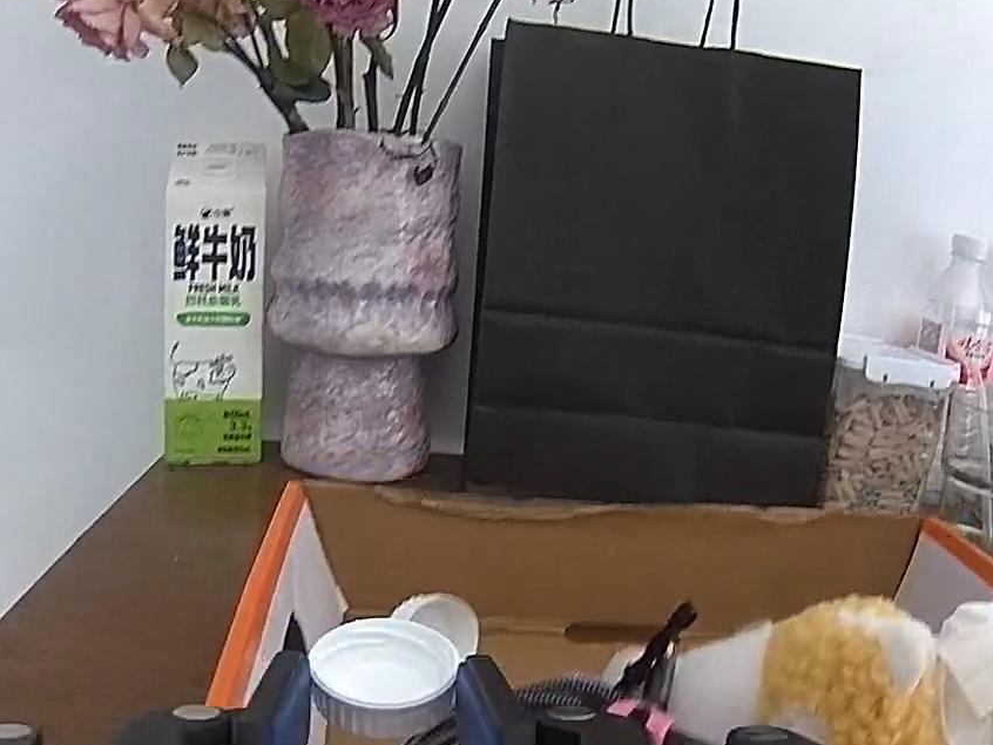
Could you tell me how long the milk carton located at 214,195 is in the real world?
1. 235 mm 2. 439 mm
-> 1. 235 mm
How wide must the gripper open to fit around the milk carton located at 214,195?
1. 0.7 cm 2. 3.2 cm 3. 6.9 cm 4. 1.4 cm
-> 3. 6.9 cm
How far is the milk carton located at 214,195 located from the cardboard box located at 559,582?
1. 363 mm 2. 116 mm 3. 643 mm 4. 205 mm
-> 1. 363 mm
